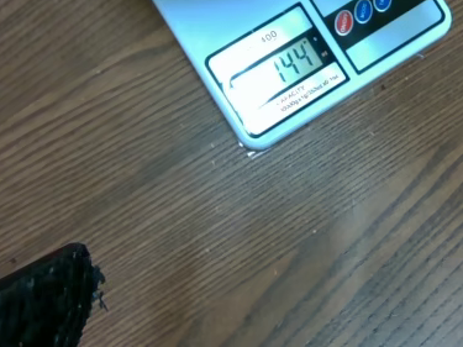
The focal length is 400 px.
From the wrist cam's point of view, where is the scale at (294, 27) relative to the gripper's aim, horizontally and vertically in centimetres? Getting the TCP in line with the scale takes 0.2 centimetres right and 2.0 centimetres up.
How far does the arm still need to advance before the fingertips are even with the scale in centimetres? Along the gripper's pointing direction, the scale lies ahead of the fingertips by 16.9 centimetres.
